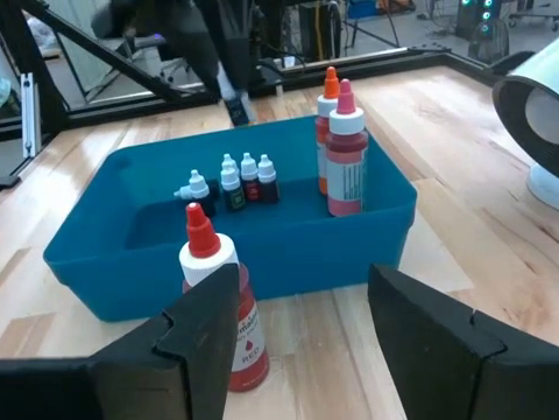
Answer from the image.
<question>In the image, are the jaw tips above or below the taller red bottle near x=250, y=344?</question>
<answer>Above</answer>
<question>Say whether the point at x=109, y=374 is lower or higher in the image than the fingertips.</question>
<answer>Lower</answer>
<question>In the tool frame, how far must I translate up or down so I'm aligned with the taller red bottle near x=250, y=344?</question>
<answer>Down by 8.4 cm</answer>
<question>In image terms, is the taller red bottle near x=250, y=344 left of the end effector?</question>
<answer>Yes</answer>
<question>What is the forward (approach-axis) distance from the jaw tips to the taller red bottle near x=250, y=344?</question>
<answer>Around 7.2 cm</answer>
